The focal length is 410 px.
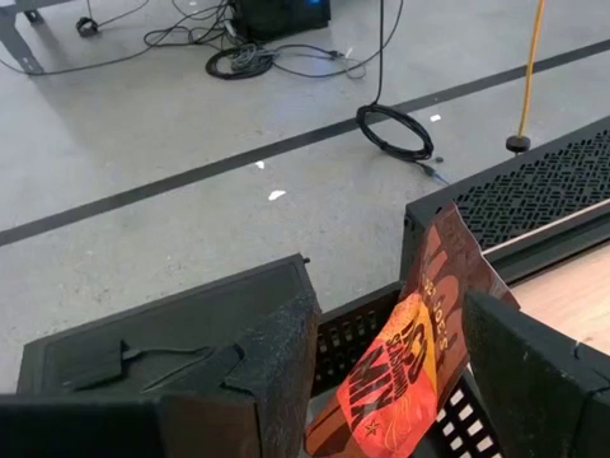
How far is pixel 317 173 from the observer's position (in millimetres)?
1487

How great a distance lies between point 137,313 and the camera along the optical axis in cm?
65.9

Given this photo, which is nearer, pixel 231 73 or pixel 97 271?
pixel 97 271

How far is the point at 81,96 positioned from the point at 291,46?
992 millimetres

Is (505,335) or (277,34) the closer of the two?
(505,335)

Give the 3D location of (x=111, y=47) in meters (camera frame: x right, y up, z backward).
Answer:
(-0.986, 0.930, -2.222)

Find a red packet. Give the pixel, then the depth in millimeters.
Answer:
(411, 351), 157 millimeters

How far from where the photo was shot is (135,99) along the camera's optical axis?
75.31 inches

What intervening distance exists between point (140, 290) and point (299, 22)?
1.526m

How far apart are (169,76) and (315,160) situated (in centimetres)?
93.8

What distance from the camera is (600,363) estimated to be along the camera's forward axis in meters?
0.062

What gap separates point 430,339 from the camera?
14.4 centimetres

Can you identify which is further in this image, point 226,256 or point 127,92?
point 127,92

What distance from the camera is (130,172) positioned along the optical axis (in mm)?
1624

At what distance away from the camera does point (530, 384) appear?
69 millimetres

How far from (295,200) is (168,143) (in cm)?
62.9

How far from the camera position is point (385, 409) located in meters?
0.155

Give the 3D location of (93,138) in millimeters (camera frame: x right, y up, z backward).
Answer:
(-862, 373, -1786)
